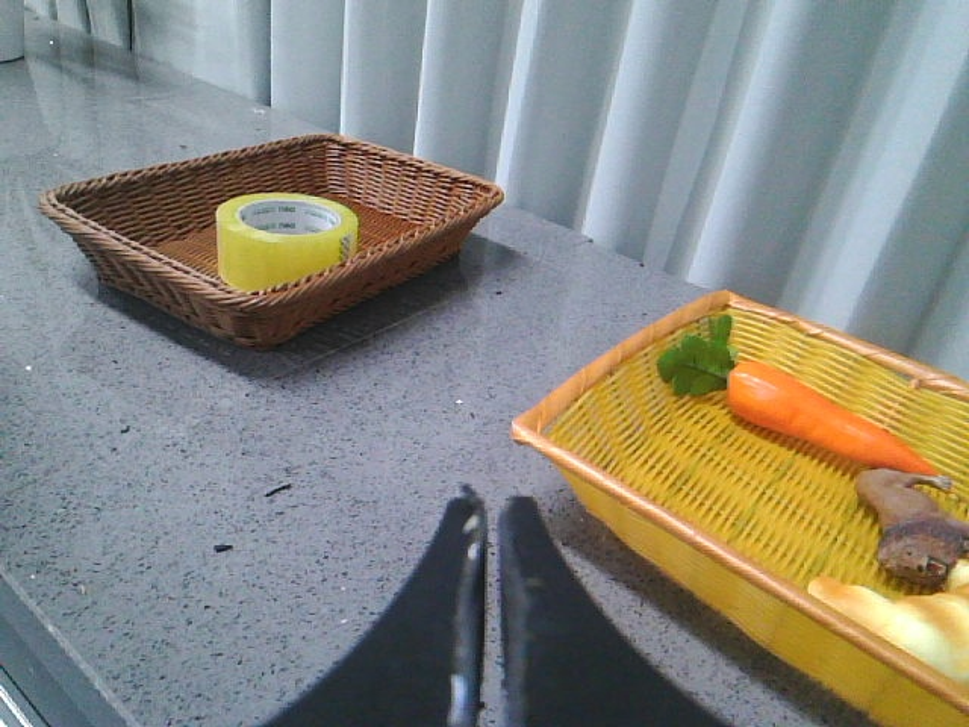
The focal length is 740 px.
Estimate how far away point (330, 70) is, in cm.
102.6
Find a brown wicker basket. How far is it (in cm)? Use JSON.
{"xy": [143, 223], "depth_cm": 62.6}
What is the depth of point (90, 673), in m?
0.314
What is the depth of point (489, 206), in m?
0.671
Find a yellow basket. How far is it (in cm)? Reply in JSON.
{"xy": [745, 511], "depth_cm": 45.2}
